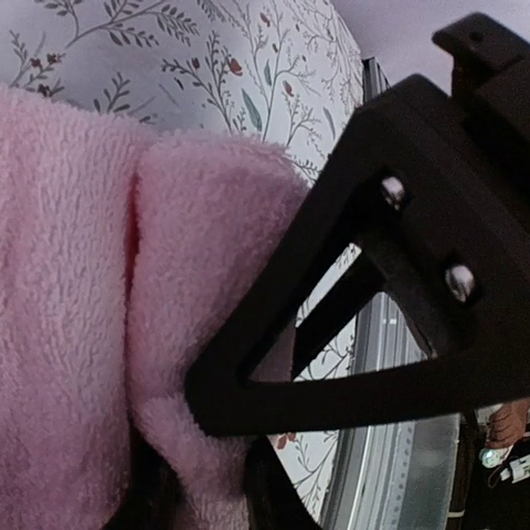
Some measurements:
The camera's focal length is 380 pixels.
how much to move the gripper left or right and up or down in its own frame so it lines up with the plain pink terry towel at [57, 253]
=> Left: 3.5 centimeters, up: 5.4 centimeters
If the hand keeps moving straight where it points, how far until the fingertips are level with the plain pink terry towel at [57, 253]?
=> 1.1 centimeters
